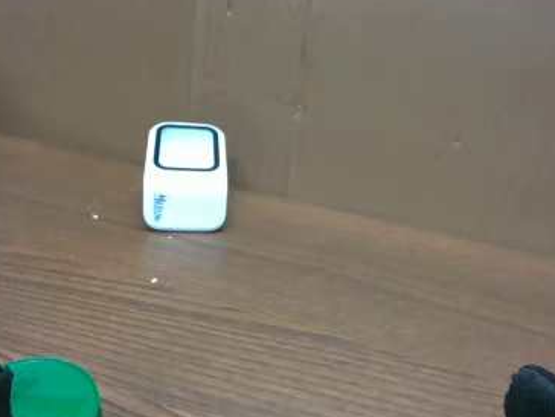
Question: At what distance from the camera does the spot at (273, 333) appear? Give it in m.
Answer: About 0.403 m.

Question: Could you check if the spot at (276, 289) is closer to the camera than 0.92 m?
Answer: Yes

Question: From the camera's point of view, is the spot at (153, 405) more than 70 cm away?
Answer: No

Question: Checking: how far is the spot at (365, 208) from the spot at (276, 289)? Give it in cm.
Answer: approx 22.0 cm

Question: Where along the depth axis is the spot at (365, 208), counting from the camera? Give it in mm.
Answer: About 635 mm.

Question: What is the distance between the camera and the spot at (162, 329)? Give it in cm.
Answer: Close to 39.3 cm.

